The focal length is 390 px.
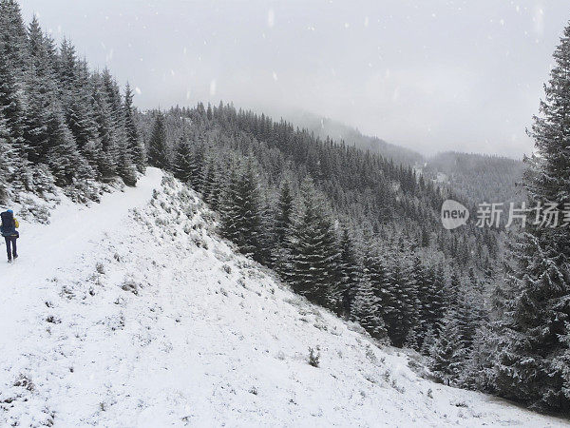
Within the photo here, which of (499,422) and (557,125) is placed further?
(557,125)

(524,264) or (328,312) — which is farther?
(328,312)

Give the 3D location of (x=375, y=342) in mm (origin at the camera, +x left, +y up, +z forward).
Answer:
(-6402, -9145, 27947)

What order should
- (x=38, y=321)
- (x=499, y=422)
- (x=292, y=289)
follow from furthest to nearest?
(x=292, y=289) → (x=499, y=422) → (x=38, y=321)

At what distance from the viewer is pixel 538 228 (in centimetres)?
1795

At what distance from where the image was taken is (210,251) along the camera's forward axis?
2669 cm

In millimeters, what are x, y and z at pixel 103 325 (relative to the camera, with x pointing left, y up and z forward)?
(4949, -3031, 10417)

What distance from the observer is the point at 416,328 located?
165 feet

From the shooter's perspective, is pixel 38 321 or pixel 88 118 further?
pixel 88 118

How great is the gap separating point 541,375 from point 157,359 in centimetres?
1575

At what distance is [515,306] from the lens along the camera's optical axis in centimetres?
1754

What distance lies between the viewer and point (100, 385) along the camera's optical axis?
26.7 ft

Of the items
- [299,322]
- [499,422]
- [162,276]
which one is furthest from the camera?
[299,322]

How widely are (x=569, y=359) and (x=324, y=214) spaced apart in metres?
27.8

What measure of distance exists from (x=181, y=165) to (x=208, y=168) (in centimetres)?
585

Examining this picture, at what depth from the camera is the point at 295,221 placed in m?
38.8

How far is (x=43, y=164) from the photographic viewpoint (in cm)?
2332

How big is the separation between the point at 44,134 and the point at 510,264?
27.7 meters

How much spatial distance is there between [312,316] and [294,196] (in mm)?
26152

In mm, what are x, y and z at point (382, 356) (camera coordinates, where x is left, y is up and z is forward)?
(-5753, -8445, 23406)

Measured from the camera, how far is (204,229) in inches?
1294

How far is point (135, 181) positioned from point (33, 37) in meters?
19.1

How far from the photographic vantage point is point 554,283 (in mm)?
16529
